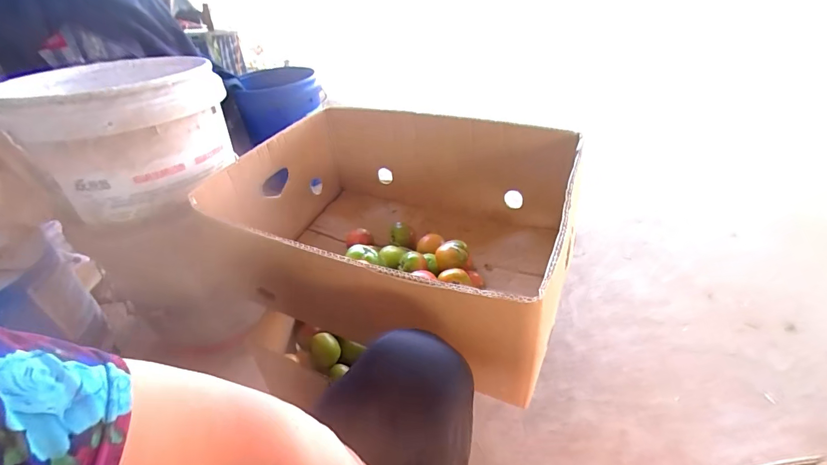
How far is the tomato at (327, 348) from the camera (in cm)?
69.7
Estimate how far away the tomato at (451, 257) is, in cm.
59.7
